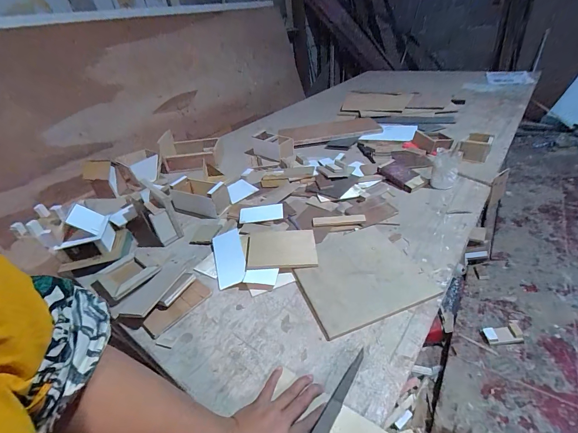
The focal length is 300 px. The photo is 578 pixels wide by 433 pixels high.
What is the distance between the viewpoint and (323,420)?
1.351ft

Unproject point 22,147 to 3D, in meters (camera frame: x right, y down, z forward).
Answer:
(-0.999, -0.259, 1.108)

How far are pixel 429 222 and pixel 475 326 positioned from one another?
651 millimetres

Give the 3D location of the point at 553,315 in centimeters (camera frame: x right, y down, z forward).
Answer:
(99.1, 37.1, 111.1)

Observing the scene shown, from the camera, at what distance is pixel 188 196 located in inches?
33.57

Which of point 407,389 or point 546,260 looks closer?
point 407,389

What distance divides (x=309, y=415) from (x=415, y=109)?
4.598 feet

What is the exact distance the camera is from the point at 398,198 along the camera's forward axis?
847 mm

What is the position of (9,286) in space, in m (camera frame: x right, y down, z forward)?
(-0.202, 0.050, 0.214)

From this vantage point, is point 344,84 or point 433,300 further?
point 344,84

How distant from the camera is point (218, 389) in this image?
1.546 feet

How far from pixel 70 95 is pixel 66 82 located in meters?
0.070

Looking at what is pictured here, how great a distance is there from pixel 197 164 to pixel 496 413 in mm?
1267

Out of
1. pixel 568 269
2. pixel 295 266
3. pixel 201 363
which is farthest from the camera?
pixel 568 269

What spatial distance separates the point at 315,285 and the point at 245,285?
0.487 feet

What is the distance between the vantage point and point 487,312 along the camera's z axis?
1.152m

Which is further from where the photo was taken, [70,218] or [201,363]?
[70,218]

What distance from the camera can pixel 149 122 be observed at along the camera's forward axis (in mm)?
1514

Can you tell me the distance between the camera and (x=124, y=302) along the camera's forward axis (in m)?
0.653

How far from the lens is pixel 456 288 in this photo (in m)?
1.282

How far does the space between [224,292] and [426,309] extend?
400mm

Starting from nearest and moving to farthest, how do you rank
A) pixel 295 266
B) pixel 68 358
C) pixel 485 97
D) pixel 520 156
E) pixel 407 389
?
pixel 68 358, pixel 295 266, pixel 407 389, pixel 485 97, pixel 520 156

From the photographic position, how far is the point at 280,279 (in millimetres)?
639
